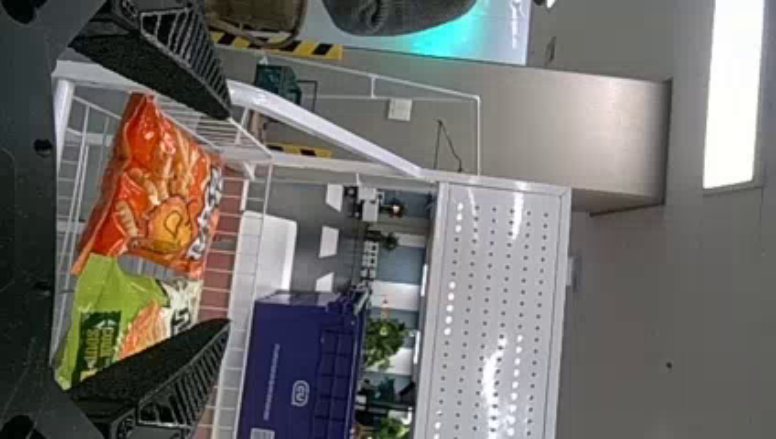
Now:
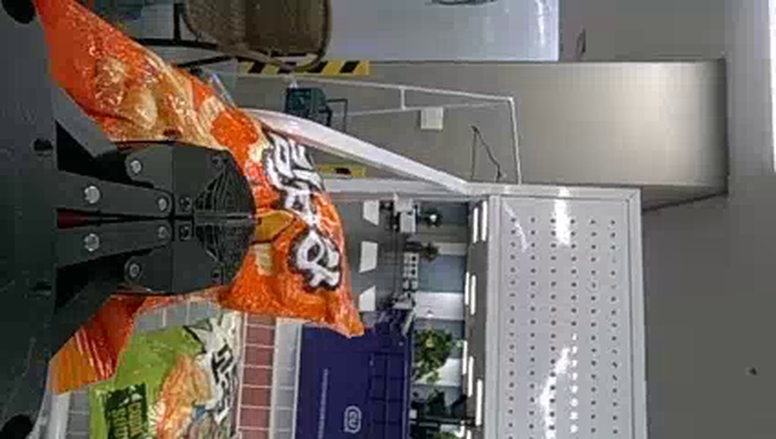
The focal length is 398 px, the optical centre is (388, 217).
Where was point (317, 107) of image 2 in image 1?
[286, 86]
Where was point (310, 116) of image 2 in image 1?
[278, 93]
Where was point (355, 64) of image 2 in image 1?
[329, 48]
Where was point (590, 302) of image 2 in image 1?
[520, 285]
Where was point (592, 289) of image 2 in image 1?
[523, 273]
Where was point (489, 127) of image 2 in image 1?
[454, 123]
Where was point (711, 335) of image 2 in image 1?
[637, 332]
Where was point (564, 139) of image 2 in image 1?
[524, 141]
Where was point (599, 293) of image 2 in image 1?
[528, 277]
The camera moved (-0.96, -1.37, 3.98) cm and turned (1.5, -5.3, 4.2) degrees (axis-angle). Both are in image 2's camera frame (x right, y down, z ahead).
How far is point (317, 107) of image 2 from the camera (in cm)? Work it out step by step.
In image 1: (286, 86)
Lens distortion: small
Corrected for the turn = (286, 86) rotated by (-1.5, 5.3, -4.2) degrees = (316, 106)
Parallax in x = 316 - 317 = -1 px, too small to triangulate
Depth ~ 202.7 cm
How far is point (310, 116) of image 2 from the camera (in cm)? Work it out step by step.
In image 1: (278, 93)
Lens distortion: small
Corrected for the turn = (278, 93) rotated by (-1.5, 5.3, -4.2) degrees = (309, 114)
Parallax in y = 114 - 116 = -2 px, too small to triangulate
Depth ~ 200.2 cm
